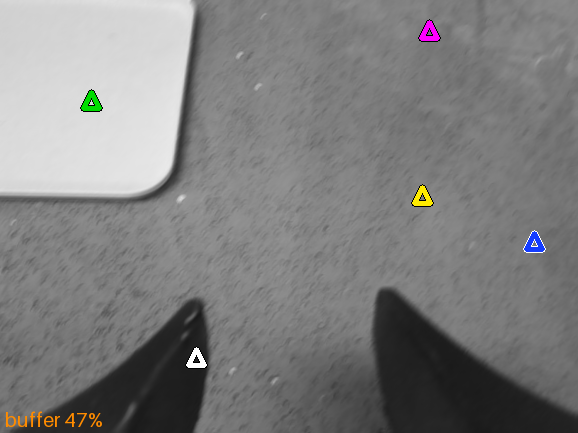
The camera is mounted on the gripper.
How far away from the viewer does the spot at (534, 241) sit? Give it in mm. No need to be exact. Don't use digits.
Three hundred fifty-five millimetres
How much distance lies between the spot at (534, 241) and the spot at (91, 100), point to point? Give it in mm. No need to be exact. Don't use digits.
Three hundred ninety-four millimetres
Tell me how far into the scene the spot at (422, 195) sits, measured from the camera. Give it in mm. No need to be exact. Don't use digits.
Three hundred seventy-two millimetres
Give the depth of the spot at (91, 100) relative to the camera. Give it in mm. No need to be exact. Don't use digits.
Four hundred four millimetres
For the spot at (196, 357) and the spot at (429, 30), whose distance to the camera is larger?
The spot at (429, 30)
